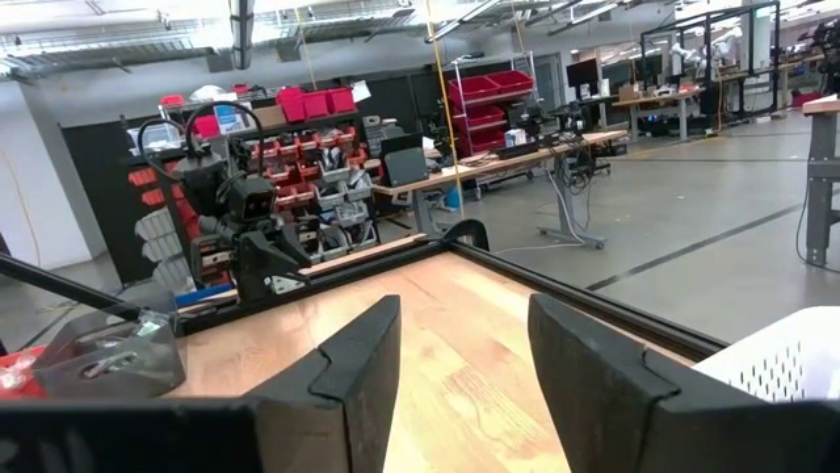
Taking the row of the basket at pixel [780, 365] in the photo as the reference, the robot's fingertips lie above it.
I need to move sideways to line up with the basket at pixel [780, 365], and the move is 21.4 cm right.
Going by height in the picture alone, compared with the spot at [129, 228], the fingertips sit lower.
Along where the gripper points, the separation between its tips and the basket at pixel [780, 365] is 12.4 cm.
